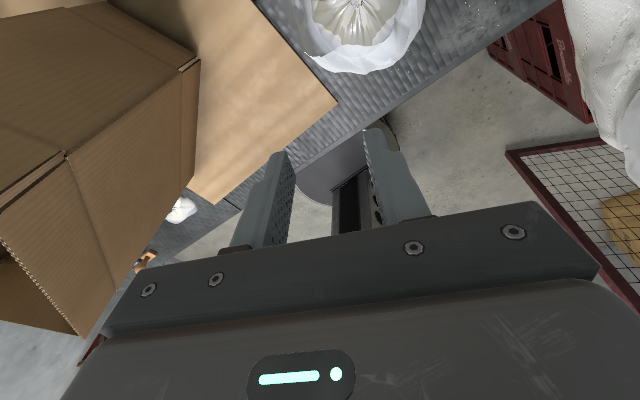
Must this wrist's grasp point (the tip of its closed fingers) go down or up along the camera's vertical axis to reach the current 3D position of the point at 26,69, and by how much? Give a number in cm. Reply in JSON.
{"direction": "up", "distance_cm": 10.2}

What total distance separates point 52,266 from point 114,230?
3.85 inches

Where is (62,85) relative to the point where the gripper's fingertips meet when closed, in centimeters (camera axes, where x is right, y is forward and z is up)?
(-26.6, 11.1, 9.0)

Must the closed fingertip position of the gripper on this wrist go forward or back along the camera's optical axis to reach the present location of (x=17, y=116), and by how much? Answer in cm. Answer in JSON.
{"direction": "forward", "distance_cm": 7.0}

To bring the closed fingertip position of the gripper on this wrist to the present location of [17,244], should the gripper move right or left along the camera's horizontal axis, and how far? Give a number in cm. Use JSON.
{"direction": "left", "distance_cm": 24.2}

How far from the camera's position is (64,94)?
0.840 feet

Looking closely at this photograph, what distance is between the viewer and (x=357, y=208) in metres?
1.039

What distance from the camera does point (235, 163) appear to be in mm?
588

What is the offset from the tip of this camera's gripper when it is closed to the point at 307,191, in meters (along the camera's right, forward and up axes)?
(-0.067, 1.141, 0.017)

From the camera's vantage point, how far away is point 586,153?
1.326 meters

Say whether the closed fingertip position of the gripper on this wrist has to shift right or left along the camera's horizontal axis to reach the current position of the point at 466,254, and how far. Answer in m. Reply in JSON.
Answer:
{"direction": "right", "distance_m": 0.026}

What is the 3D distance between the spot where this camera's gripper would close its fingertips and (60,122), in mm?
262

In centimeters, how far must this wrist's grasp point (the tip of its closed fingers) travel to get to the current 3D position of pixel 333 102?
36.0

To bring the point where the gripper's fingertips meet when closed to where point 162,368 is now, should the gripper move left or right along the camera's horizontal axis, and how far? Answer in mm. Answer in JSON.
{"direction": "left", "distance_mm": 36}

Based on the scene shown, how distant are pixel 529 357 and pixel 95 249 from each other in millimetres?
410

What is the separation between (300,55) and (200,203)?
1.555 feet

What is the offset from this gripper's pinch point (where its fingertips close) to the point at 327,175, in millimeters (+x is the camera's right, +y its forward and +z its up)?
(31, 1062, 90)

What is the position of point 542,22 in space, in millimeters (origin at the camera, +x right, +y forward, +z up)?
(507, 585, 405)

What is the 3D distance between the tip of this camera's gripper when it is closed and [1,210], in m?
0.234

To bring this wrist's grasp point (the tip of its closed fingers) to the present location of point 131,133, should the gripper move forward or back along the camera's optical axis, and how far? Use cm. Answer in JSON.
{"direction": "forward", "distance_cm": 15.7}
